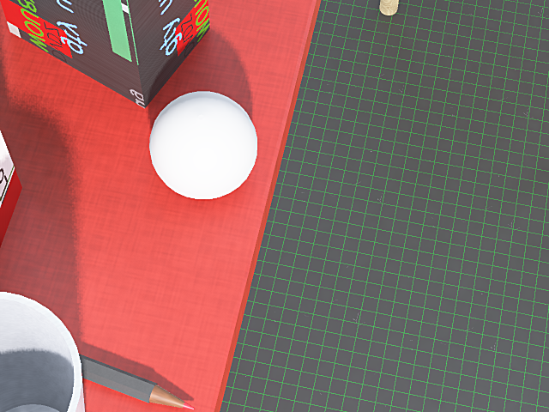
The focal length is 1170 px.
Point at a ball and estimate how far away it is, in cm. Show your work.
Location: (203, 145)
Endpoints: (149, 145), (256, 145)
Span in the image = 256 - 149 = 107 px
Actual span ≈ 5.5 cm
Depth = focal length * actual span / span in the image = 1170 * 5.5 / 107 = 60.1 cm
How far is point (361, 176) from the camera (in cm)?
169.5
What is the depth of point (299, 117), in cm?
174.0
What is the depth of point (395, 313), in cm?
159.9
